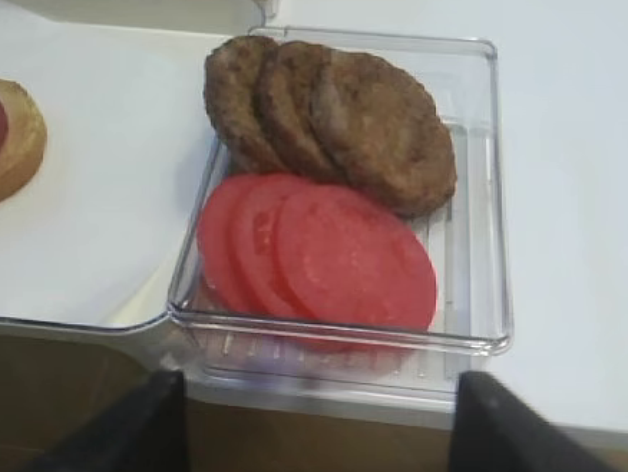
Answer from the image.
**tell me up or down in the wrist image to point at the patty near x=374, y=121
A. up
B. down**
A. up

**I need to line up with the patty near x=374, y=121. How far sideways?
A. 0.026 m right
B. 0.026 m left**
A. 0.026 m right

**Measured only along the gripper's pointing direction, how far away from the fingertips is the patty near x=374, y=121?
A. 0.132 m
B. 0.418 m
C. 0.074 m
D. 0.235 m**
D. 0.235 m

